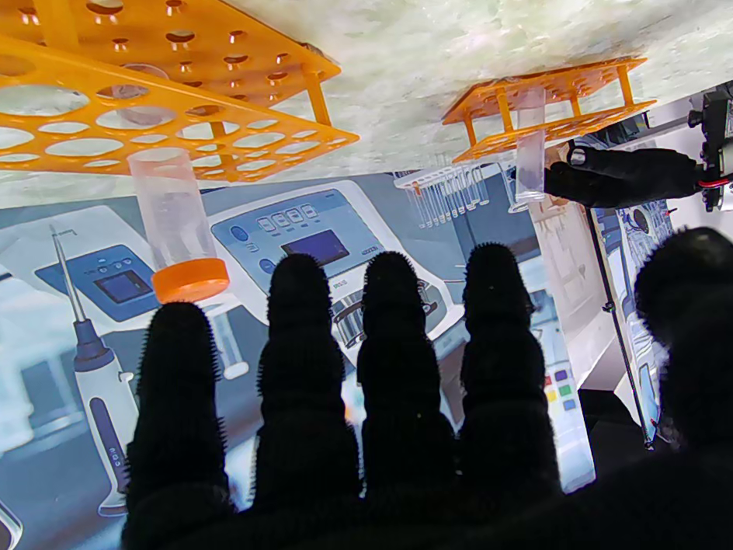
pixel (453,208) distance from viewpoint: 1219mm.
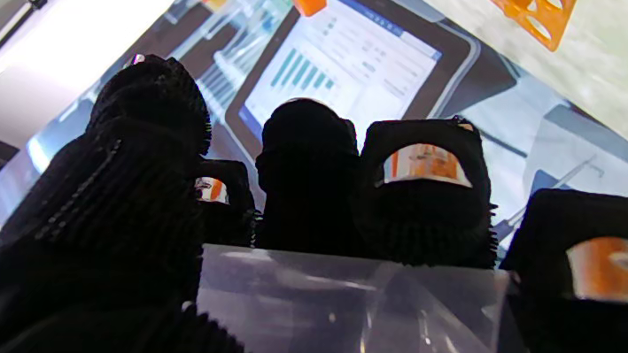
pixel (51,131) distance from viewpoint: 1169mm.
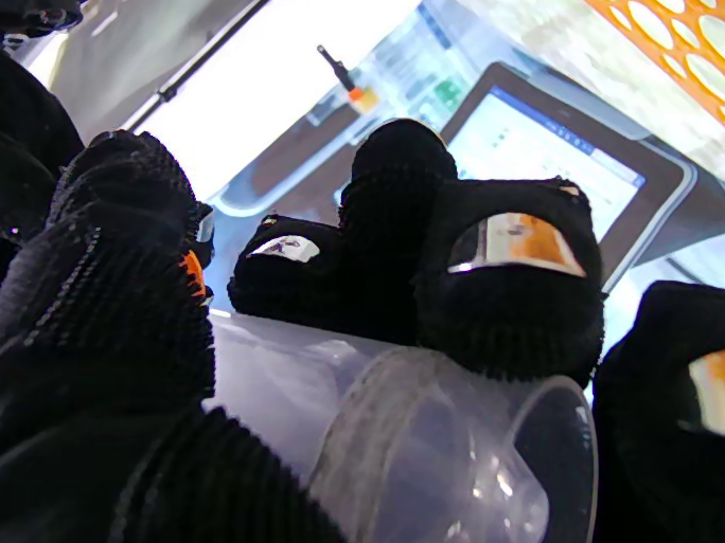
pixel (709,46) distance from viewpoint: 238mm.
